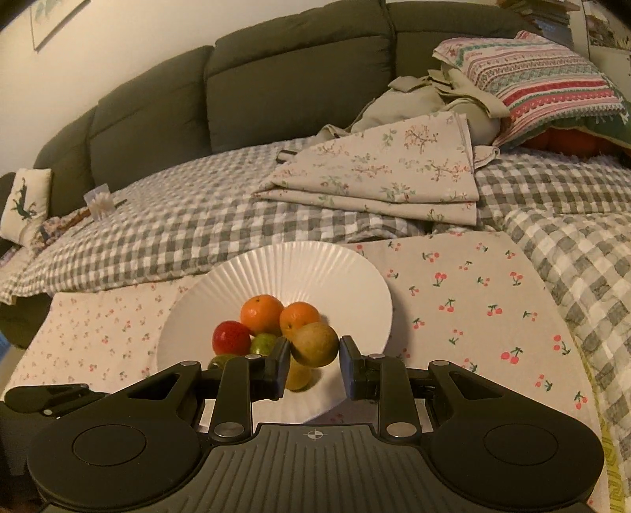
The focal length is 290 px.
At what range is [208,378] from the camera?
8.7cm

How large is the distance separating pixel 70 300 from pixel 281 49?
84.2 centimetres

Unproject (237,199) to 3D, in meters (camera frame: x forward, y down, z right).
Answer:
(0.432, -0.113, -0.122)

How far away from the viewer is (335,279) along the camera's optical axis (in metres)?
0.28

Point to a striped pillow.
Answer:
(540, 75)

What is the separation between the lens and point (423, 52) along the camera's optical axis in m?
0.61

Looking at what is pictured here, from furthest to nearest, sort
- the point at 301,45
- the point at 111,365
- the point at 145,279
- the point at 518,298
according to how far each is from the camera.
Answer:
the point at 301,45
the point at 145,279
the point at 111,365
the point at 518,298

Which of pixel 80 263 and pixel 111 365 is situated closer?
pixel 111 365

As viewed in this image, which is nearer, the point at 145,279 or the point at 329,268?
the point at 329,268

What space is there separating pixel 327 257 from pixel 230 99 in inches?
29.24

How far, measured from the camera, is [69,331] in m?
0.36

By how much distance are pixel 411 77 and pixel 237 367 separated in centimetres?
72.2

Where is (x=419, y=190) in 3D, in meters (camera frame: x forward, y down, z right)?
(0.339, -0.102, 0.127)

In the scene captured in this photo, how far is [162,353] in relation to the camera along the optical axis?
23.5cm

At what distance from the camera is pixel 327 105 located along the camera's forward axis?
2.276 feet

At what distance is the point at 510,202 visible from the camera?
313 millimetres

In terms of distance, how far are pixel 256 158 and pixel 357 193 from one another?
16.23 inches

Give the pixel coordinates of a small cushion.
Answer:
[26,205]

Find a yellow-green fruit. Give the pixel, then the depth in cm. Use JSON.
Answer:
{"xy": [316, 343], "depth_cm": 13.3}

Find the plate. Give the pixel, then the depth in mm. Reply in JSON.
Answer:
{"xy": [316, 268], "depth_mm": 299}

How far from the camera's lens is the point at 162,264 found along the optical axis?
1.296 feet
